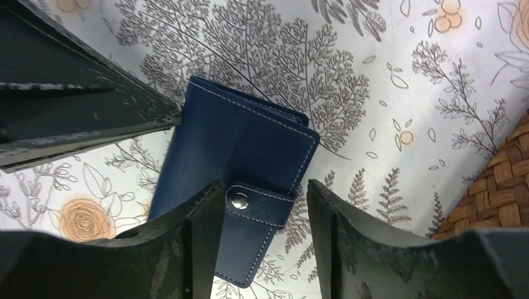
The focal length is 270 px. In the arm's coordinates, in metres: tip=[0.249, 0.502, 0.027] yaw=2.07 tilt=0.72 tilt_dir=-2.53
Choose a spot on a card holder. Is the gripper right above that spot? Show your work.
Card holder: at (245, 142)
Going straight down, the gripper lands at: (265, 185)
Gap right in the picture ≈ -0.011 m
Gap up in the picture ≈ 0.024 m
Picture right, in the arm's axes = (cos(yaw), sin(yaw)) = (cos(2.07), sin(2.07)) = (-0.479, 0.878)
Picture up, in the arm's axes = (-sin(yaw), cos(yaw)) = (-0.878, -0.479)
Move = gap right × picture right + gap up × picture up = -0.011 × (-0.479, 0.878) + 0.024 × (-0.878, -0.479) = (-0.016, -0.021) m
Target = tip + move = (0.249, 0.502) + (-0.016, -0.021) = (0.233, 0.481) m
Distance to move = √((-0.016)² + (-0.021)²) = 0.026 m
Lined up (within 0.02 m)? 0.026 ≥ 0.02, so no
